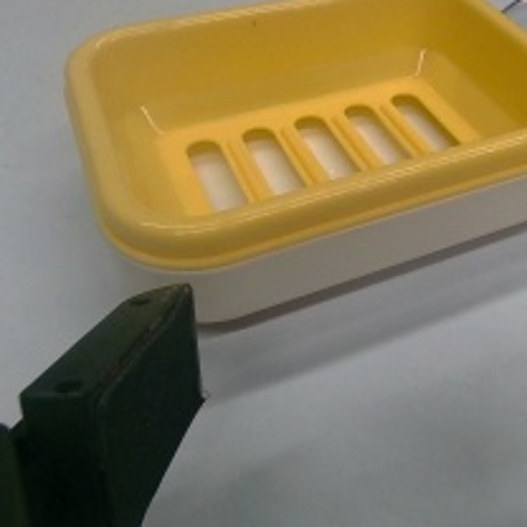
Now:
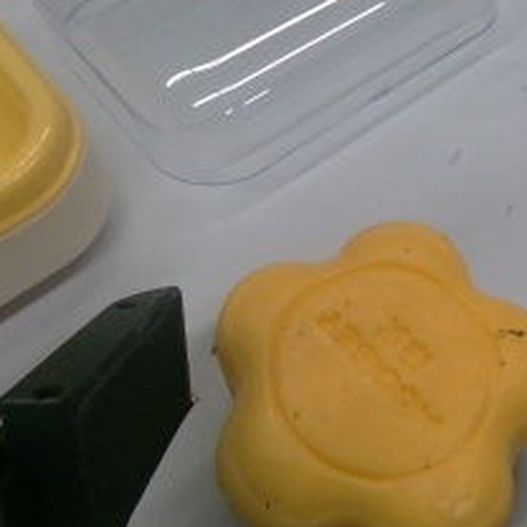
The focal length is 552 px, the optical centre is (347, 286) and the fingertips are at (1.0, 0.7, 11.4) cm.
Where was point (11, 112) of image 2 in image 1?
[517, 96]
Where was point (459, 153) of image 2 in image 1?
out of view
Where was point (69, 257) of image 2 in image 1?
out of view
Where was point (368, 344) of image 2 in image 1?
out of view
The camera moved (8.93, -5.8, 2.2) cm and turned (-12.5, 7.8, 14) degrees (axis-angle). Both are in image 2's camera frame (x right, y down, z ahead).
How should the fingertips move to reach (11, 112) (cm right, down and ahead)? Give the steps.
In image 1: (517, 96)
Lens distortion: small
With the camera's turn undone = (517, 96) rotated by (12.5, -7.8, -14) degrees = (382, -74)
Parallax in x = 382 - 11 = 371 px
Pixels from centre = 382 - 347 = 35 px
Depth = (focal length * move right - pixels from centre * move ahead) / parallax = (552 * 8.93 - 35 * 2.2) / 371 = (4929.36 - 77) / 371 = 4852.36 / 371 = 13.1 cm
Right of the camera = (x - centre x) * depth / focal length = (11 - 347) * 13.1 / 552 = -8.0 cm
Down from the camera = (y - centre y) * depth / focal length = (112 - 286) * 13.1 / 552 = -4.1 cm
Offset = (right, down, depth) - fingertips = (-8.0, -4.1, 13.1) - (1.0, 0.7, 11.4) = (-9.0, -4.8, 1.7) cm
Between the fingers? no
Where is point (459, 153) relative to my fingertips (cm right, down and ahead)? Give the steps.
In image 1: out of view, so can't triangulate
Depth ~ 15.6 cm
Right of the camera = (x - centre x) * depth / focal length = (459 - 347) * 15.6 / 552 = 3.2 cm
Down from the camera = (y - centre y) * depth / focal length = (153 - 286) * 15.6 / 552 = -3.8 cm
Offset = (right, down, depth) - fingertips = (3.2, -3.8, 15.6) - (1.0, 0.7, 11.4) = (2.2, -4.5, 4.2) cm
Between the fingers? no
